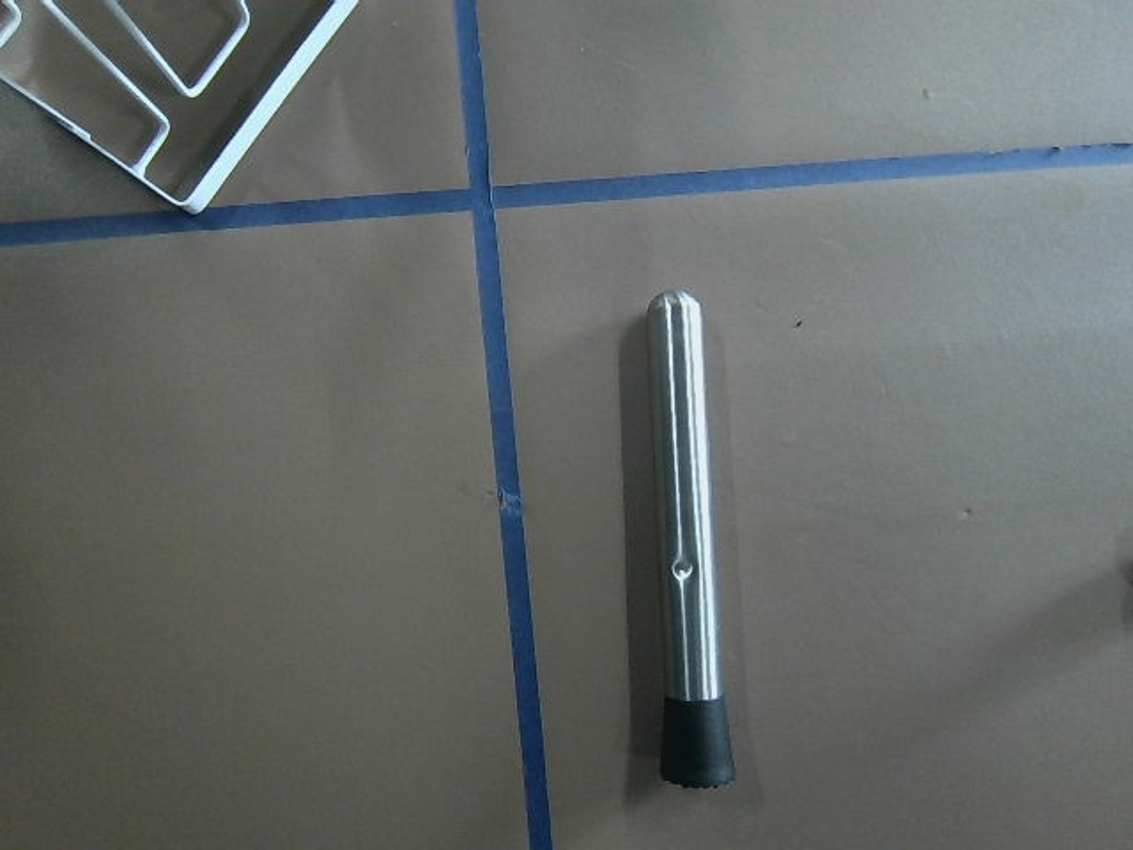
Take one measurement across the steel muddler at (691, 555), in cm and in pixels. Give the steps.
True span ≈ 20.6 cm
Opposite edges: (683, 292), (698, 786)
Span in pixels = √((698 − 683)² + (786 − 292)²) = 494 px
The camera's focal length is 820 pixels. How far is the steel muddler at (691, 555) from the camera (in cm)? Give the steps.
Depth = focal length × true span / span in pixels = 820 × 20.6 / 494 = 34.2 cm
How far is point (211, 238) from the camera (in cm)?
35.3
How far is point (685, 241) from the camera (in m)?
0.367
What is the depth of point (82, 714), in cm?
34.7
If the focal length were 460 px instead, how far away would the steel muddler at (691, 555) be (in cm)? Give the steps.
Depth = focal length × true span / span in pixels = 460 × 20.6 / 494 = 19.2 cm
